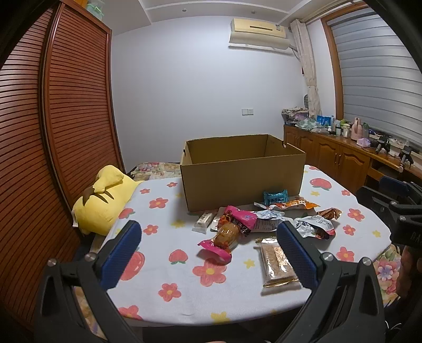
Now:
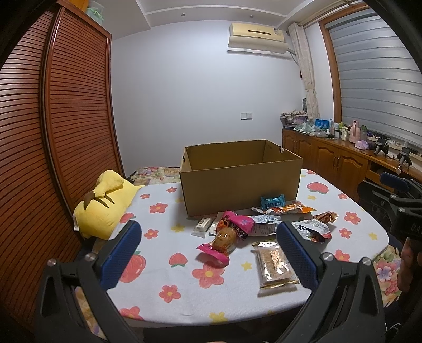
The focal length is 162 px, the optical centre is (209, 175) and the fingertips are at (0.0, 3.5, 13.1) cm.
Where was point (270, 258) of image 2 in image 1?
[274, 255]
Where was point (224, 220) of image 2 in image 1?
[226, 216]
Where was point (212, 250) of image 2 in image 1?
[214, 246]
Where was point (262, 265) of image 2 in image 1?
[265, 263]
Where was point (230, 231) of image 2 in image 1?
[232, 227]
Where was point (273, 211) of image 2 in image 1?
[276, 207]
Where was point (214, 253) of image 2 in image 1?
[215, 249]
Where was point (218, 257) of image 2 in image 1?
[220, 254]
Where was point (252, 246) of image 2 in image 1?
[255, 243]
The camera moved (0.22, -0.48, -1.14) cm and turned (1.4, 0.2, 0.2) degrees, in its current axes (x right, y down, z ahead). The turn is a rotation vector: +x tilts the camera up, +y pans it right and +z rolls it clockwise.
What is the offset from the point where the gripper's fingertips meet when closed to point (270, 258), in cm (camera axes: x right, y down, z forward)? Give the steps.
Match in image 1: (274, 255)
Lens distortion: too large to triangulate
Depth: about 23.3 cm
Right of the camera: about 10.3 cm
Down from the camera: about 14.0 cm
Offset = (right, down, depth) - fingertips = (10.3, 14.0, 23.3) - (0.0, 3.5, 13.1) = (10.3, 10.5, 10.2) cm
Between the fingers? no
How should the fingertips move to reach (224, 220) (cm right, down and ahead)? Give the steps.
Match in image 1: (226, 216)
Lens distortion: small
Corrected for the turn = (226, 216) rotated by (-1.4, -0.2, -0.2) degrees = (226, 220)
Parallax in x = 226 - 224 = 2 px, too small to triangulate
Depth: about 32.5 cm
Right of the camera: about 3.2 cm
Down from the camera: about 9.5 cm
Offset = (right, down, depth) - fingertips = (3.2, 9.5, 32.5) - (0.0, 3.5, 13.1) = (3.2, 6.0, 19.4) cm
Between the fingers? no
